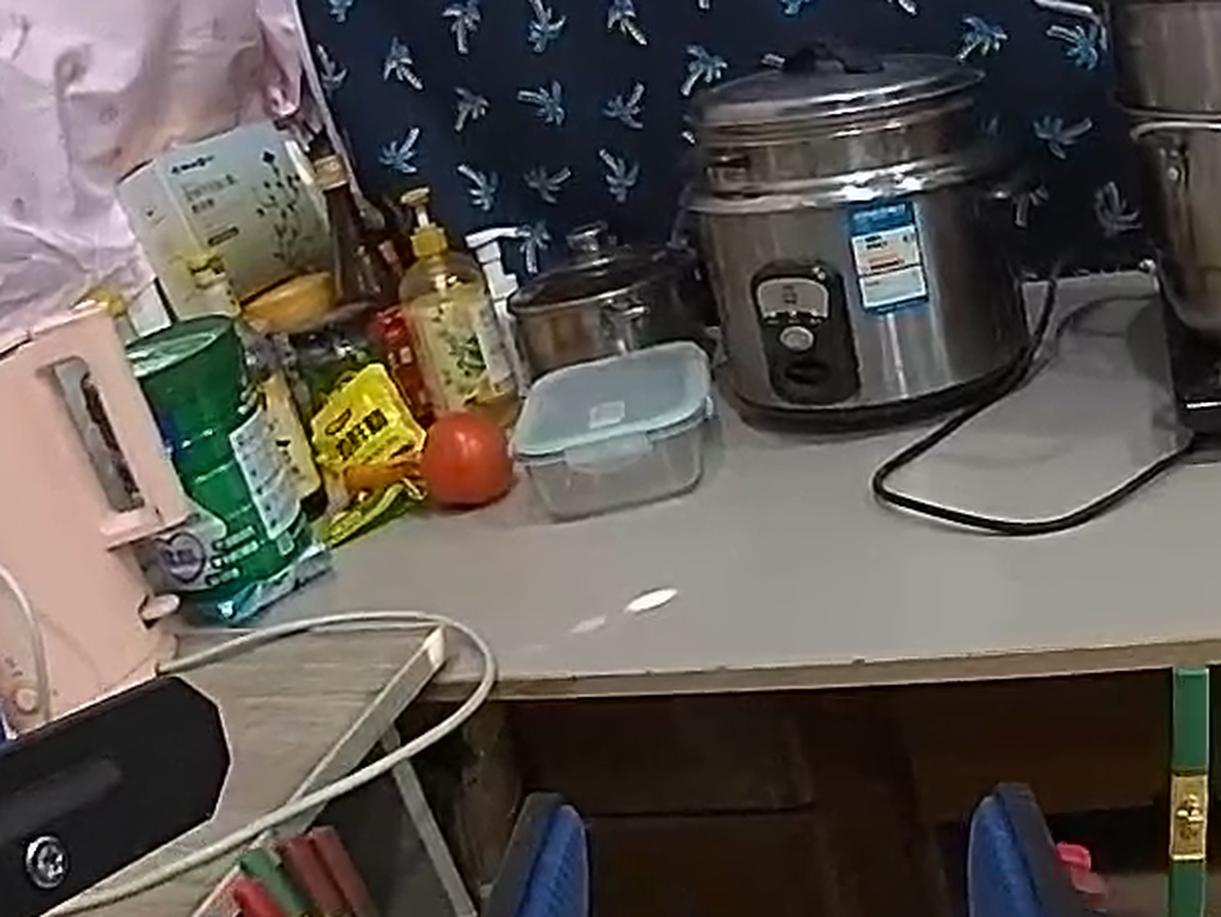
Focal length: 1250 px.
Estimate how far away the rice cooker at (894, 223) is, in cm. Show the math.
Actual span ~ 23.3 cm
Edges: (704, 259), (1009, 202)
Span in the image = sqrt((1009 - 704)**2 + (259 - 202)**2) = 310 px
Distance = focal length * actual span / span in the image = 1250 * 23.3 / 310 = 94.0 cm
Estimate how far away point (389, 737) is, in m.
0.689
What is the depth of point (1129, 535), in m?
0.710
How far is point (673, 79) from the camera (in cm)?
114.0
